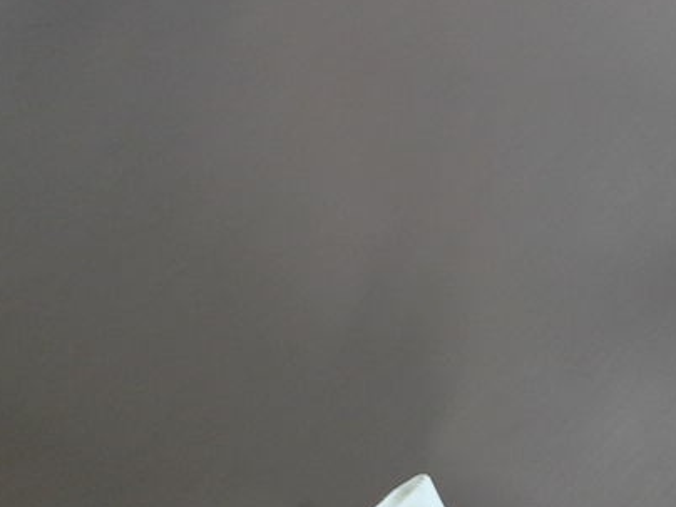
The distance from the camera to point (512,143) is 25 centimeters.
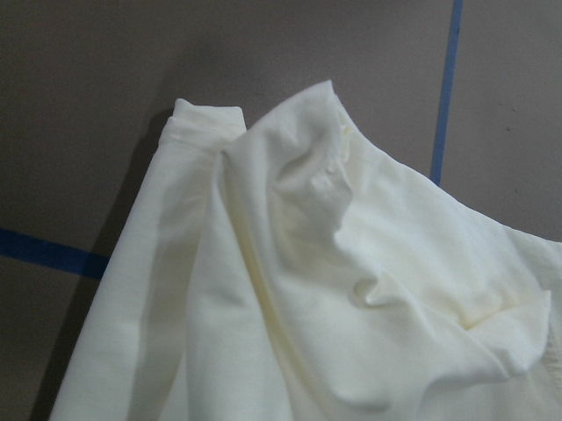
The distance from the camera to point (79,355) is 16 centimeters.
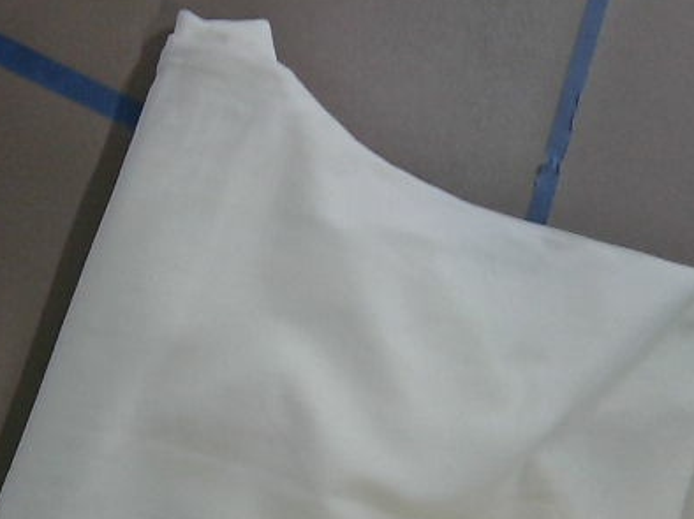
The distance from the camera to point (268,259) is 29 centimeters.
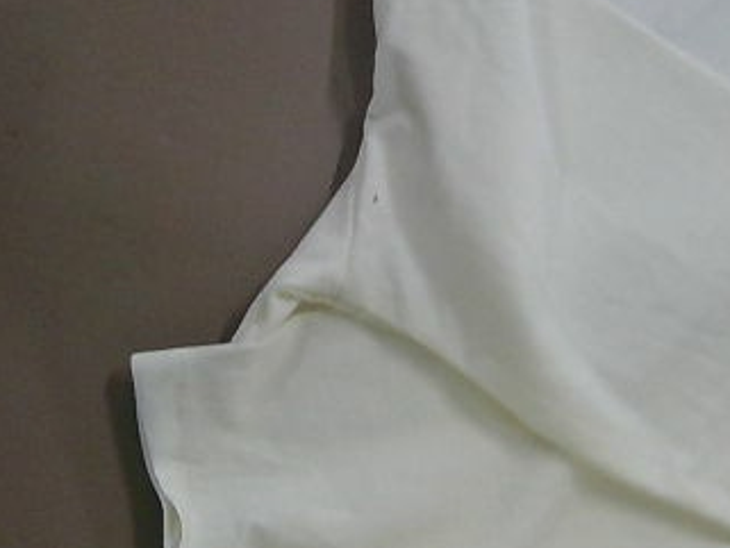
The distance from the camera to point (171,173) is 34 centimeters.
